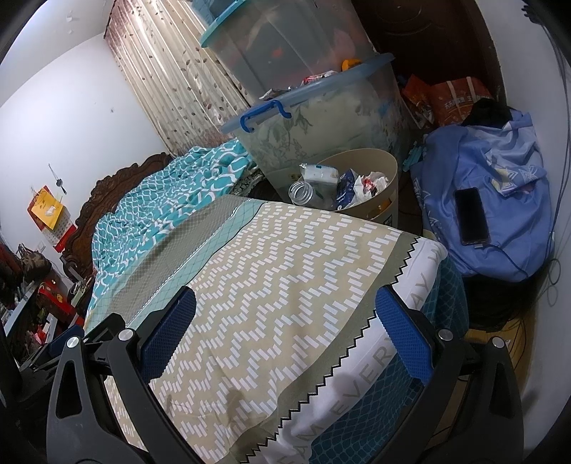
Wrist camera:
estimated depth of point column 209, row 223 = 53.2 centimeters
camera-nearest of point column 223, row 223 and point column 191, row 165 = point column 223, row 223
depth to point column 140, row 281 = 48.6 centimeters
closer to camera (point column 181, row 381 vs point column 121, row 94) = point column 181, row 381
